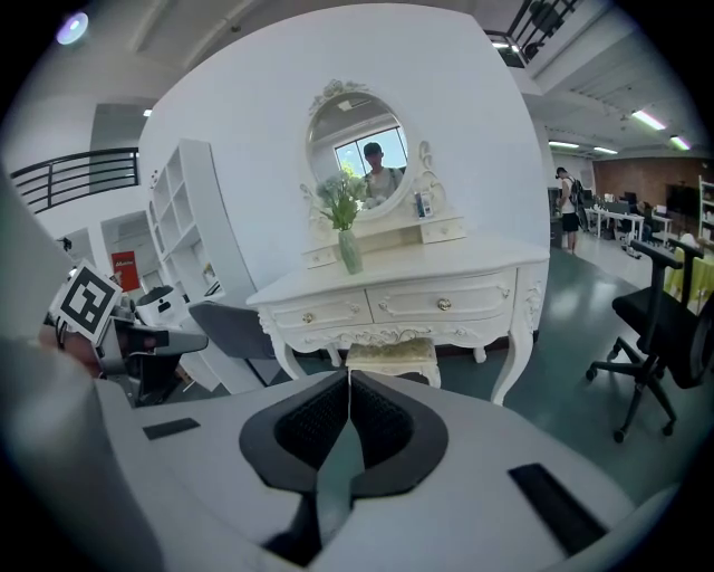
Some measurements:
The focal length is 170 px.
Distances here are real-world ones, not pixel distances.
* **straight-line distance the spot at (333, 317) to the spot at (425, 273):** 307 millimeters
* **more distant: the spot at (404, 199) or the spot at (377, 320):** The spot at (404, 199)
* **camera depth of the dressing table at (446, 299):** 384 millimeters
